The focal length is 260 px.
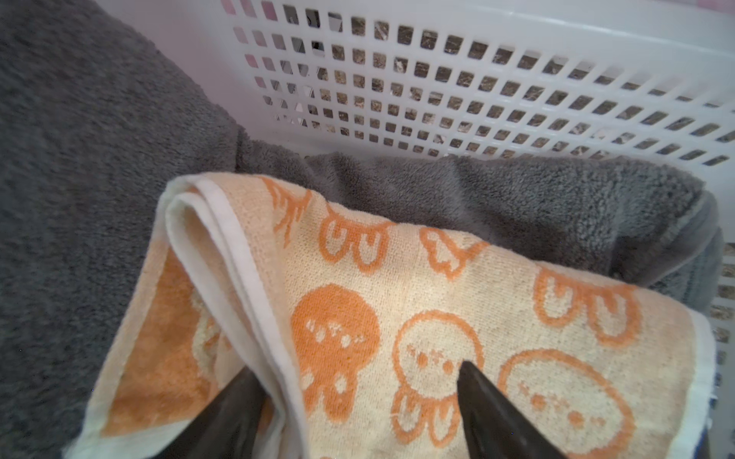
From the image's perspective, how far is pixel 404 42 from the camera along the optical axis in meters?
0.11

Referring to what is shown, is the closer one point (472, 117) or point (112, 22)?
point (112, 22)

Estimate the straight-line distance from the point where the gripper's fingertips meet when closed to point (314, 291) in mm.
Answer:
48

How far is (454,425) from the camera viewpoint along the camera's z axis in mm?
131

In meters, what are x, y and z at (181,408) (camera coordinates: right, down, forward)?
(-0.069, 0.066, 0.100)

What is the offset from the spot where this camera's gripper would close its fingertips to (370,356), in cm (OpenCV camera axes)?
(0.8, 1.1, 3.9)

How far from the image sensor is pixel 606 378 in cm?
10.7

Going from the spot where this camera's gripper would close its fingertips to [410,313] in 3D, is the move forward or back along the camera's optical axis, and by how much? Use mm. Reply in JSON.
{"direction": "forward", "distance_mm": 39}

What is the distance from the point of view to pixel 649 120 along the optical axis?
11.0 centimetres

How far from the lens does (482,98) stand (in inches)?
4.81

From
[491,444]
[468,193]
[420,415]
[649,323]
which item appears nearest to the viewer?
[491,444]

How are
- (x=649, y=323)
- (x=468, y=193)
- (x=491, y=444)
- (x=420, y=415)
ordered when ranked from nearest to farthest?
(x=491, y=444) < (x=649, y=323) < (x=420, y=415) < (x=468, y=193)

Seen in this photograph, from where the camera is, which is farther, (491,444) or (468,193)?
(468,193)

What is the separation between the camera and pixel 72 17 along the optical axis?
0.07 meters

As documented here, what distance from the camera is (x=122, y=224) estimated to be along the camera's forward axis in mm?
93

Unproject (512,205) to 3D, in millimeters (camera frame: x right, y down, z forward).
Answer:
(86, -12, 144)

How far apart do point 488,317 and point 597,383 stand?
4.6cm

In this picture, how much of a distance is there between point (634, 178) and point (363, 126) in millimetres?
140

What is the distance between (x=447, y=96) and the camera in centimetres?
12.7

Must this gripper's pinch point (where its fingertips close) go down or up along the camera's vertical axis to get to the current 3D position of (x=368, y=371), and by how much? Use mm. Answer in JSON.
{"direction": "down", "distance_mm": 19}

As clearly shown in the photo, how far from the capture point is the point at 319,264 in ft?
0.43

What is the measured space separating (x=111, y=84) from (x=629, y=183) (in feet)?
0.70

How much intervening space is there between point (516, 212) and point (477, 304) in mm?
54

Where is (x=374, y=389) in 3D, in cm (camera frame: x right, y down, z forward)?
(0.9, 7.8, 13.4)

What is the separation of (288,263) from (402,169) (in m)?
0.09

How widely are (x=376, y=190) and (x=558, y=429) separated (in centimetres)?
13.9

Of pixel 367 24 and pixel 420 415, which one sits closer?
pixel 367 24
